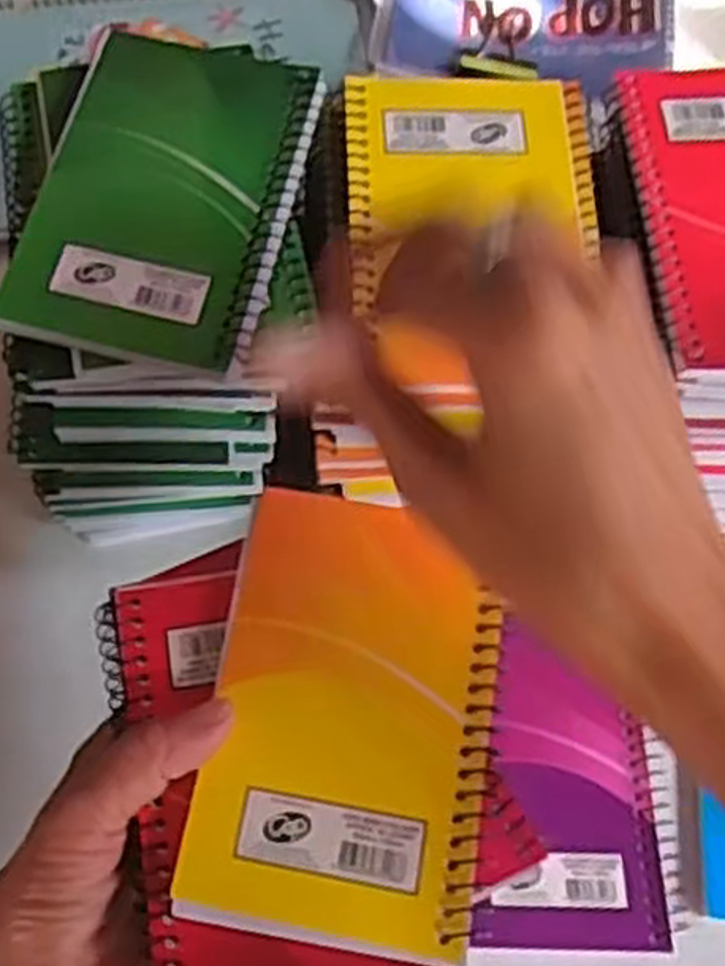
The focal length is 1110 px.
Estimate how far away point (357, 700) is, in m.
0.321
